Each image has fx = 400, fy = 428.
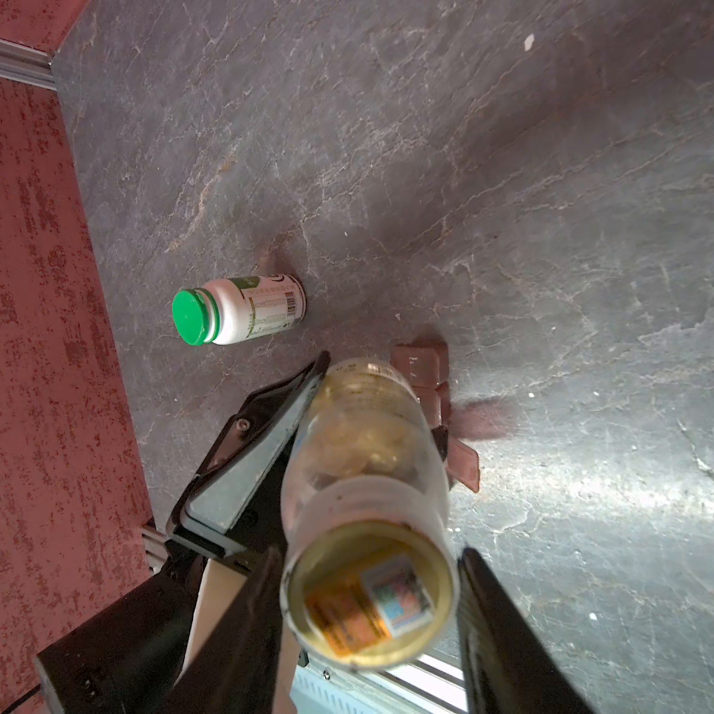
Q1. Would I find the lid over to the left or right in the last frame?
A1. left

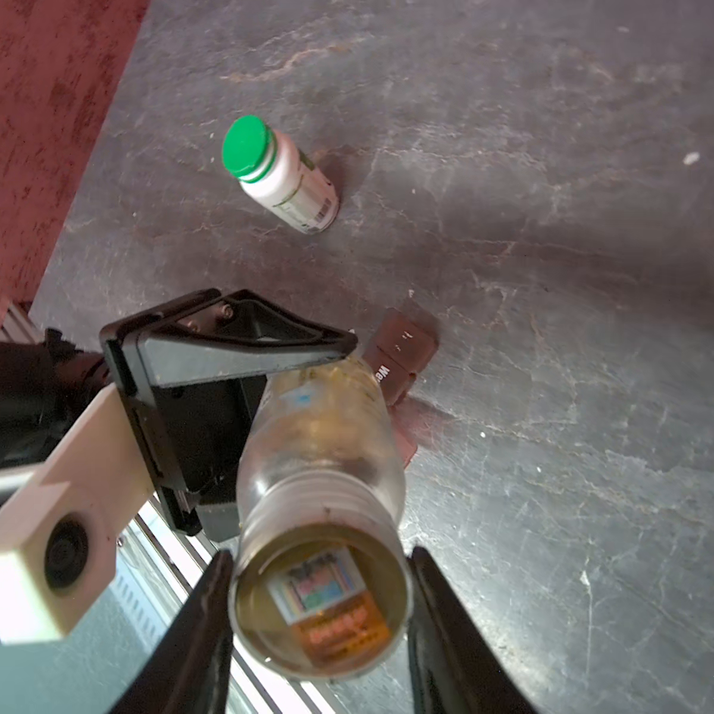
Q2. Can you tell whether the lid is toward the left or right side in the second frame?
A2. left

